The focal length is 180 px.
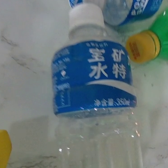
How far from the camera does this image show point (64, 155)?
0.151 metres

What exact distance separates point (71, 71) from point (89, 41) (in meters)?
0.024

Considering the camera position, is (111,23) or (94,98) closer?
(94,98)

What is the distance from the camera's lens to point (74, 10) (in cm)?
14.8

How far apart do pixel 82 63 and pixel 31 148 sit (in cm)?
8.3

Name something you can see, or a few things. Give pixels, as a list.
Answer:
- clear blue-labelled bottle (93,86)

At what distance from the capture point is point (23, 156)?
140mm

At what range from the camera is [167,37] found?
17.1cm

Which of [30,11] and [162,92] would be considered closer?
[30,11]

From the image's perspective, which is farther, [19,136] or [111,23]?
[111,23]

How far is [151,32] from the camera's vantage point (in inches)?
6.60

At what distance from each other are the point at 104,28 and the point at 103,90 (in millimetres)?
62

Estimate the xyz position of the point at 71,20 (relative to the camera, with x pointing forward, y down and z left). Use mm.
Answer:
(149, -53, 10)

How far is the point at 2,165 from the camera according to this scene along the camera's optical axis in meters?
0.093

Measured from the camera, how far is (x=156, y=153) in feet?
0.607

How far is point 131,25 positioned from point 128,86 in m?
0.117

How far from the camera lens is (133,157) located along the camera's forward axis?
174 mm

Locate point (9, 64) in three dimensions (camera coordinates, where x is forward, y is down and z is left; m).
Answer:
(0.154, -0.017, 0.063)
